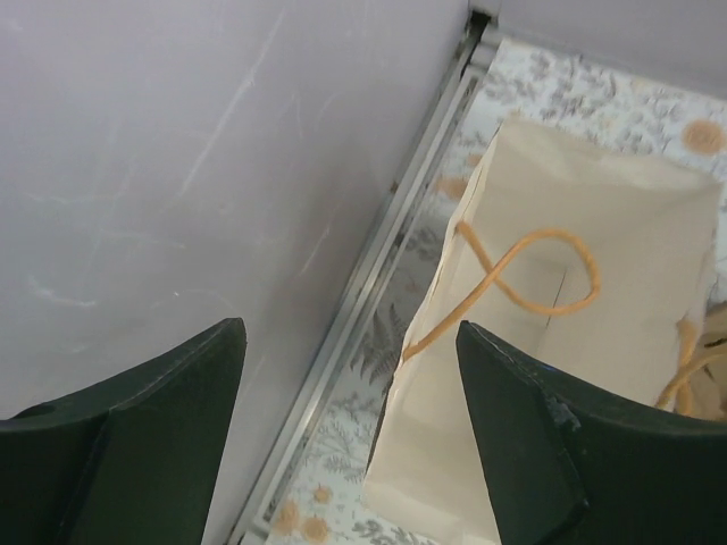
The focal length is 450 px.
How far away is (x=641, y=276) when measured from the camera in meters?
0.26

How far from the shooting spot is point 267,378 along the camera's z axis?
0.41 metres

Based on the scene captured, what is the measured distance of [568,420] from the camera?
7.3cm

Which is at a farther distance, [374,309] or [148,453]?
[374,309]

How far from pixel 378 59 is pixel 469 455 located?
1.258 feet

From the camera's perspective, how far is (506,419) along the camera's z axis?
10.2cm

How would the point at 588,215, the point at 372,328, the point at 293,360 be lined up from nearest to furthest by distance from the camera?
the point at 588,215 < the point at 293,360 < the point at 372,328

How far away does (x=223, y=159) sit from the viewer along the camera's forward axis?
8.44 inches

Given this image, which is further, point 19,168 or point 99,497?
point 19,168

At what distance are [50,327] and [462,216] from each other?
0.20 meters

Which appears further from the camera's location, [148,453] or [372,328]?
[372,328]

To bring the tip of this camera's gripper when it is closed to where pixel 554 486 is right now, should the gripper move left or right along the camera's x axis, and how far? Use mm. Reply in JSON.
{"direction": "right", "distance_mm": 37}

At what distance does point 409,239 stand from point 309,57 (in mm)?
291

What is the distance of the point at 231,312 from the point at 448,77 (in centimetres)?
42.5

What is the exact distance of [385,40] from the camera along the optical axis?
33.6 centimetres

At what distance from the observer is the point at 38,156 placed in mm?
131

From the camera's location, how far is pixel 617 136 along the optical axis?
0.48 metres

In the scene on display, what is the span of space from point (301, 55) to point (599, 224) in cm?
21.1

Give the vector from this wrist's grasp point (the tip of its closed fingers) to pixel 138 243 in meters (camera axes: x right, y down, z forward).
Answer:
(-0.089, -0.032, 0.036)

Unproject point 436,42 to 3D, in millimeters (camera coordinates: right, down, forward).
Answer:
(86, -246, 465)

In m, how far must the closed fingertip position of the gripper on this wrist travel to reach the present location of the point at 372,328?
0.36

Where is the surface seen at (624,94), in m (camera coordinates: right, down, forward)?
(0.299, -0.202, 0.489)

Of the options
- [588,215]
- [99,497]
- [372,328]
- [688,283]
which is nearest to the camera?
[99,497]

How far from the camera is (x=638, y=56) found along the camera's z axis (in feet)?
1.62

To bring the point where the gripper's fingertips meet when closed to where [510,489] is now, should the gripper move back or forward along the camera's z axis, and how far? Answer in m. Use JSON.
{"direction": "back", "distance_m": 0.050}

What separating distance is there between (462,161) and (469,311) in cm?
17.2

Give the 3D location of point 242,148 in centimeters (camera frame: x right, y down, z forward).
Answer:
(-5.7, -6.5, 22.5)
